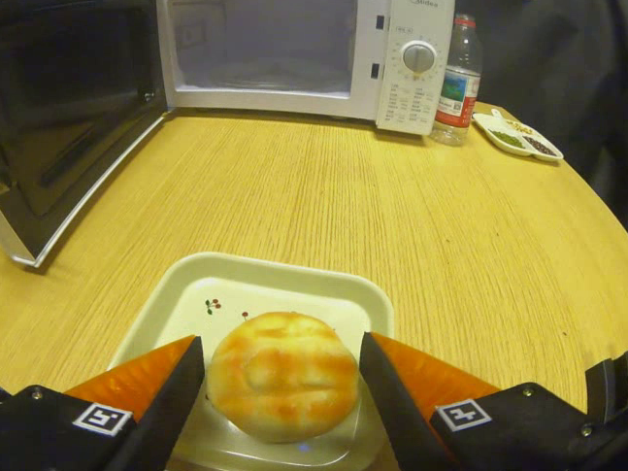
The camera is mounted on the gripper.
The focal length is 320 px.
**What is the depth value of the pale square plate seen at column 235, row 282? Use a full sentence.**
The estimated depth of the pale square plate seen at column 235, row 282 from the camera is 211 millimeters.

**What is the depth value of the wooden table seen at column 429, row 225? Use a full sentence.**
The estimated depth of the wooden table seen at column 429, row 225 from the camera is 278 millimeters.

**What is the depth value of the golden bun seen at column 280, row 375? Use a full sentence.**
The estimated depth of the golden bun seen at column 280, row 375 from the camera is 122 millimeters.

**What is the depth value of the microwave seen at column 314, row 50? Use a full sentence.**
The estimated depth of the microwave seen at column 314, row 50 from the camera is 339 millimeters.

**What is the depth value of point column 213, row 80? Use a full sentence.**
The estimated depth of point column 213, row 80 from the camera is 390 millimeters.

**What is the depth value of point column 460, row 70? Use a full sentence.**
The estimated depth of point column 460, row 70 from the camera is 331 millimeters.

